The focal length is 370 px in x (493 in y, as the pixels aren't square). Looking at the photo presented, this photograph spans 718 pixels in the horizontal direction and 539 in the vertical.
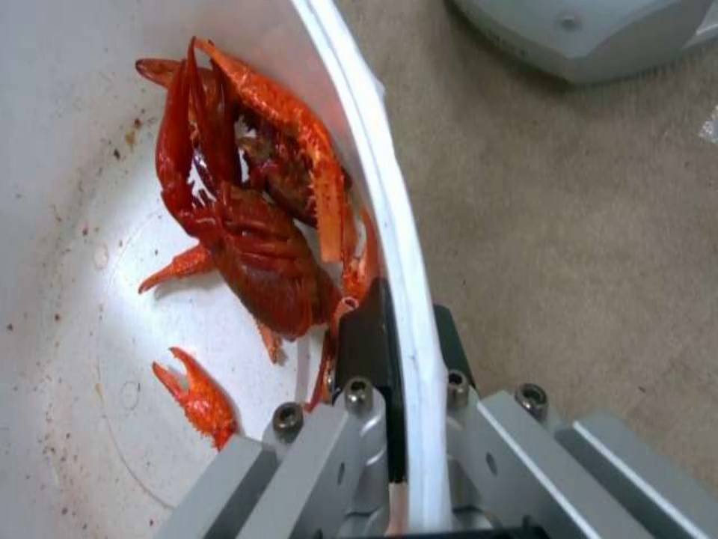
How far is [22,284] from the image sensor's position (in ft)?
0.634

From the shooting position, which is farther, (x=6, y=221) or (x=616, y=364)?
(x=616, y=364)

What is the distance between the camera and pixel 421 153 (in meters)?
0.723

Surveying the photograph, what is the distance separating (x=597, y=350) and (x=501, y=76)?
15.82 inches

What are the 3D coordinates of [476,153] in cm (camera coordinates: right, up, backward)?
(22.1, 16.4, -68.8)

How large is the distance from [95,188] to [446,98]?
633mm

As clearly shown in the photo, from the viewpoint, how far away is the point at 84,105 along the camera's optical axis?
187mm

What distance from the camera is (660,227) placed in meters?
0.588

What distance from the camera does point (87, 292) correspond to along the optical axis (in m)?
0.205

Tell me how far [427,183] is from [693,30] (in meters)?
0.410

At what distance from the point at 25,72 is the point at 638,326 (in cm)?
76.7

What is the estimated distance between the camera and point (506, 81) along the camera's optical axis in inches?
26.35

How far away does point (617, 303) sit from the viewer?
609 mm

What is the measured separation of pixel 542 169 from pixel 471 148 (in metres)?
0.128

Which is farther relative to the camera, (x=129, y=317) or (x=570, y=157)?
(x=570, y=157)

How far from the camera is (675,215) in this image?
1.908 feet

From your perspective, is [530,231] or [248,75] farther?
[530,231]

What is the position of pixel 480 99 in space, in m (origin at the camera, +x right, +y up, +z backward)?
(0.229, 0.241, -0.685)

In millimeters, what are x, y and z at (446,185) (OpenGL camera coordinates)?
(170, 122, -706)

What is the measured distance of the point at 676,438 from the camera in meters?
0.593

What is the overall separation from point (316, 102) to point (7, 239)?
0.572 ft
